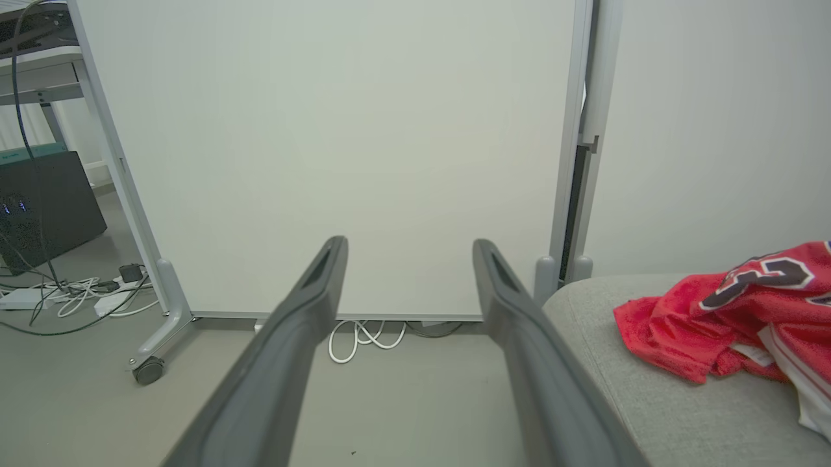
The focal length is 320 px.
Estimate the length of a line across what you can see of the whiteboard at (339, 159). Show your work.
Physical size ≈ 95.2 cm
Endpoints: (127, 159), (559, 159)
Size in pixels = 559 - 127 = 432 px
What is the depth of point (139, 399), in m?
0.699
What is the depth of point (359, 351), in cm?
80.8
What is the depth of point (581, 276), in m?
0.716
